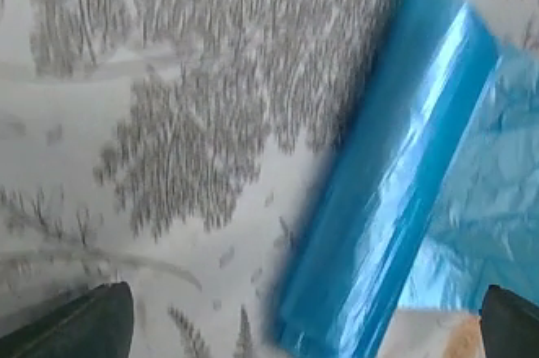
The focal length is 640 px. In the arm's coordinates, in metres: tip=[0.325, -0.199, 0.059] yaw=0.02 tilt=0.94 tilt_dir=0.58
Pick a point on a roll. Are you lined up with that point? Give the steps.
Roll: pixel (383, 176)
Where the gripper would land if it went straight down: (192, 247)
Offset right in the image ~ 0.059 m
Offset up in the image ~ 0.009 m
Image right, in the arm's axes = (cos(yaw), sin(yaw)) = (cos(0.02), sin(0.02)) = (1.000, 0.020)
Image up, in the arm's axes = (-sin(yaw), cos(yaw)) = (-0.020, 1.000)
Move = offset right * image right + offset up * image up = 0.059 * (1.000, 0.020) + 0.009 * (-0.020, 1.000) = (0.059, 0.010) m
Target = tip + move = (0.325, -0.199) + (0.059, 0.010) = (0.384, -0.189) m
Distance to move = sqrt(0.059**2 + 0.010**2) = 0.060 m
Lined up (within 0.02 m)? 0.060 >= 0.02, so no
